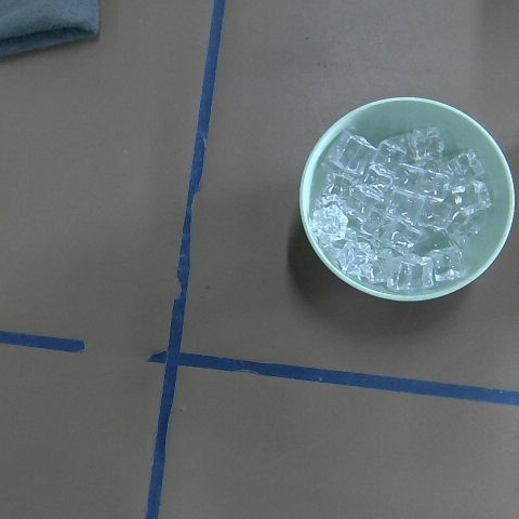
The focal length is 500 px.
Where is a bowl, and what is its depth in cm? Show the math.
Pixel: (381, 119)
Opposite edges: (300, 199), (514, 199)
Apparent span = 514 - 300 = 214 px
True span ≈ 13.7 cm
Depth = focal length × true span / apparent span = 500 × 13.7 / 214 = 32.0 cm
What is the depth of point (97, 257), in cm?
40.5
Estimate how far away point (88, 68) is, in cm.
42.8
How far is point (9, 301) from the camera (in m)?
0.41
